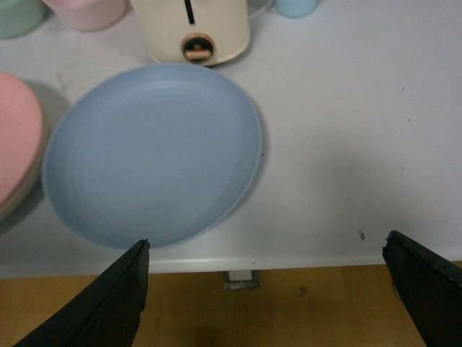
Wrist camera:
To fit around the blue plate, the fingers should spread 22.9 cm.
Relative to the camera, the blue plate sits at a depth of 32.5 cm.
